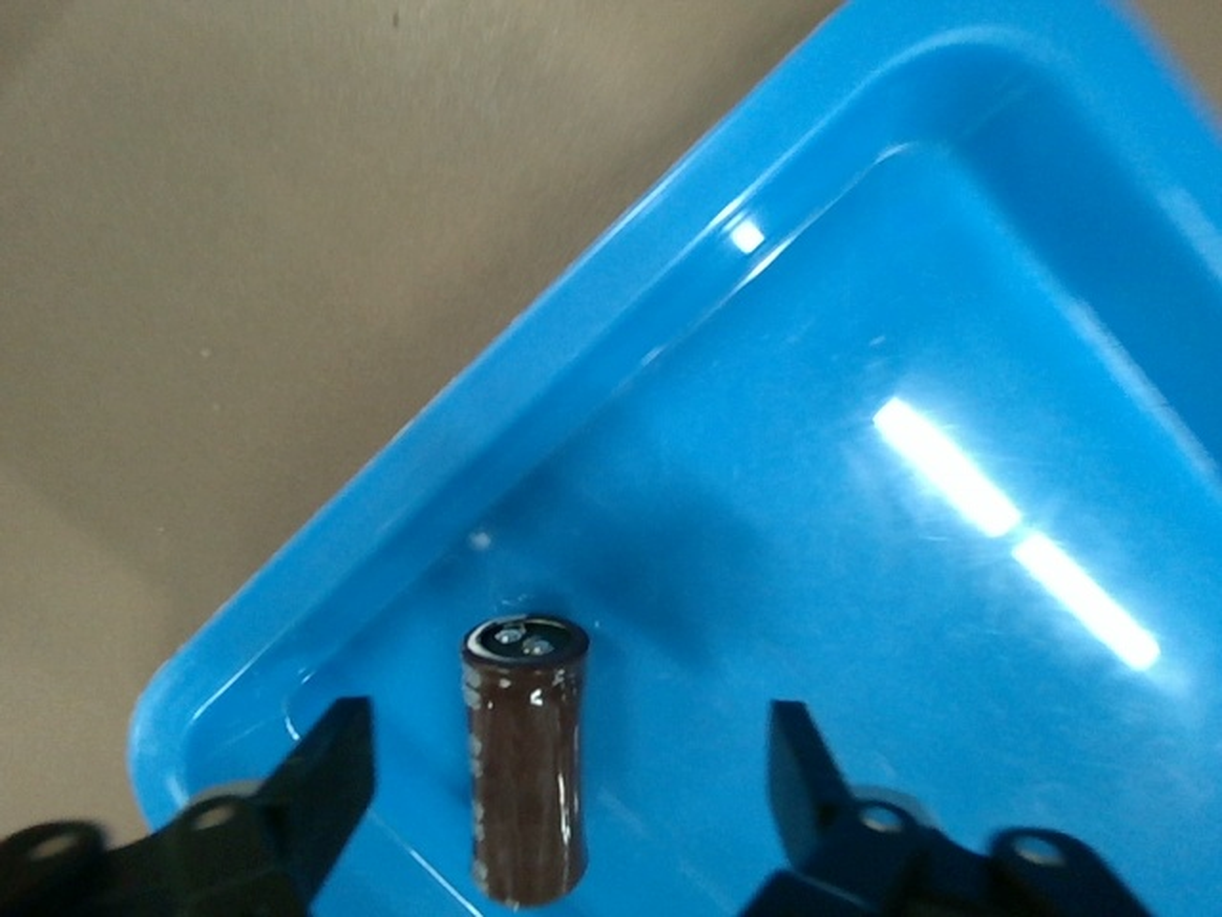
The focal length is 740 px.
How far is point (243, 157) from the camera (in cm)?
17.1
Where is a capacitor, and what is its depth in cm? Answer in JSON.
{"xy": [527, 755], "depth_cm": 16.1}
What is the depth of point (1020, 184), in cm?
14.9
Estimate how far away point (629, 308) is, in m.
0.138
